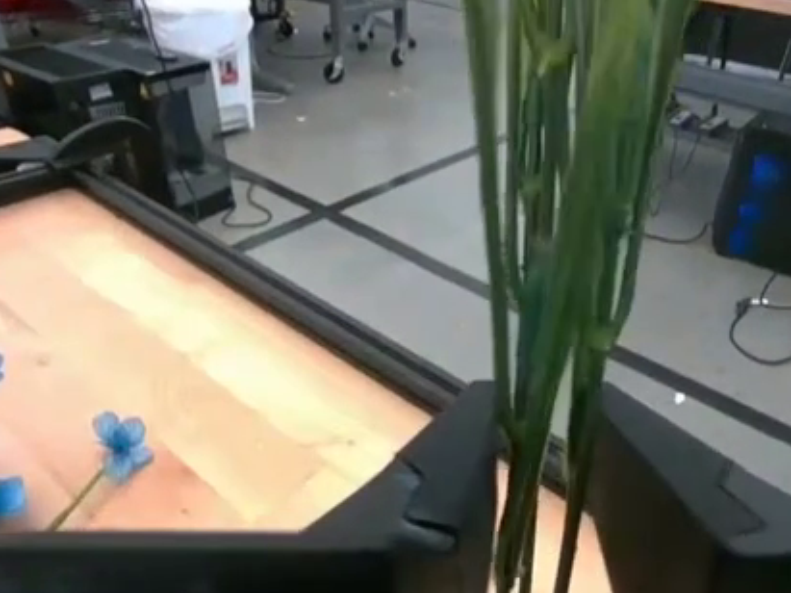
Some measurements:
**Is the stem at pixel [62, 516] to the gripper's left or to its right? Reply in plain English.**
The side of the gripper that the stem at pixel [62, 516] is on is the left.

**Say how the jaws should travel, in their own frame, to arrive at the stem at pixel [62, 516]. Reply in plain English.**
In the end effector's own frame, reaching the stem at pixel [62, 516] takes a move of 21.4 cm left, 14.7 cm down and 14.3 cm forward.

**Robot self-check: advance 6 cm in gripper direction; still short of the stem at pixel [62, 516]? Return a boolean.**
True

